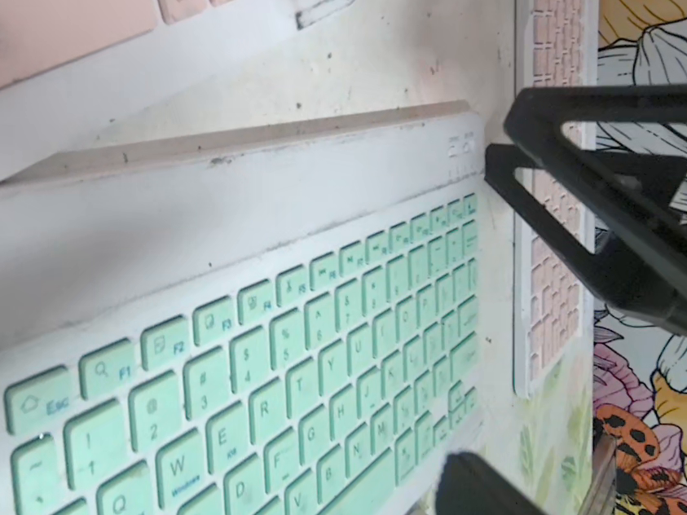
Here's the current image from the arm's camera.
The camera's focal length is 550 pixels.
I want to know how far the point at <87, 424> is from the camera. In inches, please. Close to 4.6 inches.
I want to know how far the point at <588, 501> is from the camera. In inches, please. Close to 22.7 inches.
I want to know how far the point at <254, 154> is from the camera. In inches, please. Close to 6.1 inches.
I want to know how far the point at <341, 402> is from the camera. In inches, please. Close to 8.2 inches.
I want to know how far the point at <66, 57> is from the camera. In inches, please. Close to 3.9 inches.
